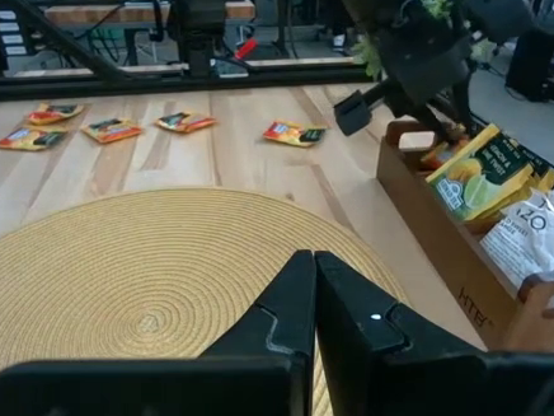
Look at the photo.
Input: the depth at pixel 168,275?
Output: 34.0 centimetres
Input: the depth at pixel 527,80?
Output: 337.3 centimetres
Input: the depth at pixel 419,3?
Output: 33.1 centimetres
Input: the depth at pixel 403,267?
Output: 34.7 centimetres
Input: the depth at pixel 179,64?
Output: 75.5 centimetres
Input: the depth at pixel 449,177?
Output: 34.3 centimetres
